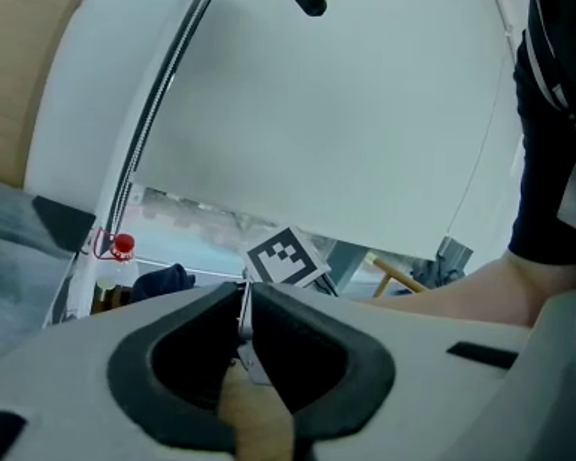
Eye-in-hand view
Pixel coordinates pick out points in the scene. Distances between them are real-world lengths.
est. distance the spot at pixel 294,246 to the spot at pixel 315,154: 39.5 cm
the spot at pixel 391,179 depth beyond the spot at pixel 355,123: 20.1 cm
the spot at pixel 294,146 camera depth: 51.5 cm
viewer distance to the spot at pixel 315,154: 55.6 cm
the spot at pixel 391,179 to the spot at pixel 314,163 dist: 37.0 cm
